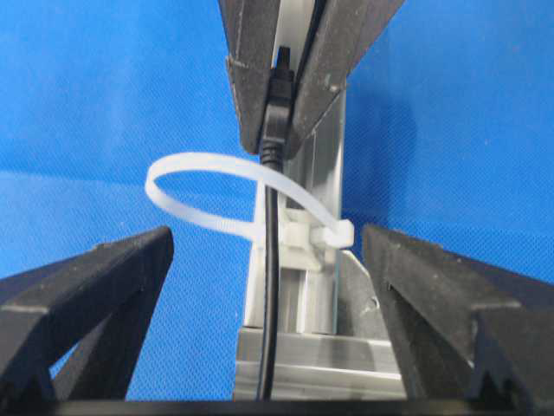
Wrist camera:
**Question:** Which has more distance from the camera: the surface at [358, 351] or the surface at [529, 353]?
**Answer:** The surface at [358, 351] is further.

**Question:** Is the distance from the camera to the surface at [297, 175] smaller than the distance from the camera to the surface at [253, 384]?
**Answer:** no

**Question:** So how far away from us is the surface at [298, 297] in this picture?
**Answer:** The depth is 180 millimeters.

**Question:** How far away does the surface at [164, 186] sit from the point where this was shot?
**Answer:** It's roughly 222 millimeters from the lens.

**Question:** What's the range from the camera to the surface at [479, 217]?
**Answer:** It's roughly 219 millimeters from the lens.

